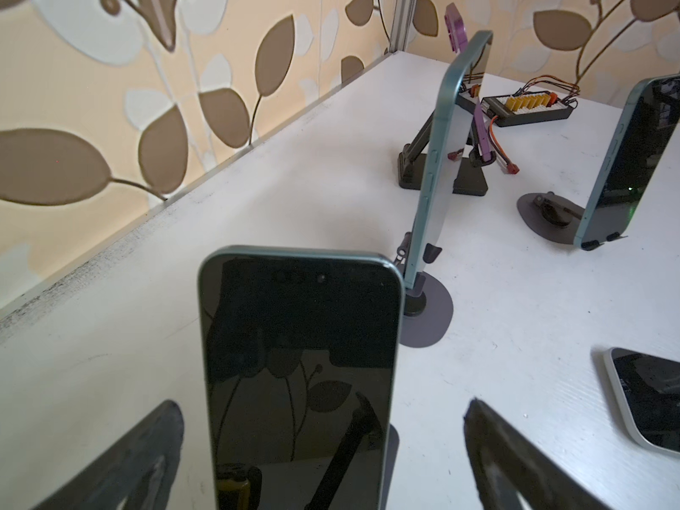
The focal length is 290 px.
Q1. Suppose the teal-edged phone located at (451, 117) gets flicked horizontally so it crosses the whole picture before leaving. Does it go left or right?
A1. Left

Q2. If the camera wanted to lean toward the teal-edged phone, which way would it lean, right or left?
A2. Right

